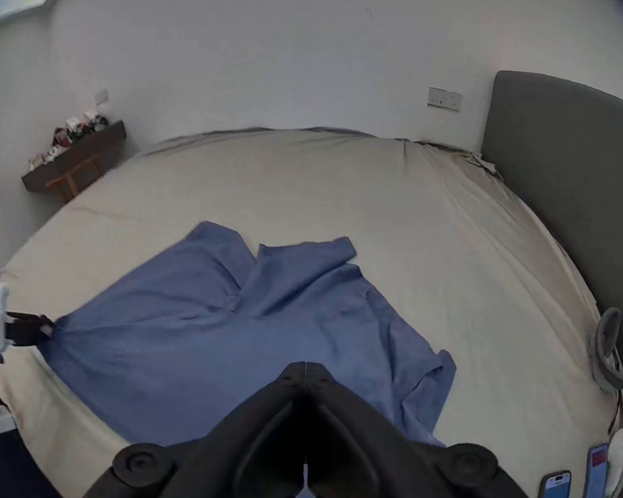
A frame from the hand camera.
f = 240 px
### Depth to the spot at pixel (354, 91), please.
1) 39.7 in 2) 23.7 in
1) 39.7 in

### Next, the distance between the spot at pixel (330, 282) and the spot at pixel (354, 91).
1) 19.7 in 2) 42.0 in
2) 42.0 in

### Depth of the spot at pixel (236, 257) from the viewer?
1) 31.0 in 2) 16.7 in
2) 16.7 in

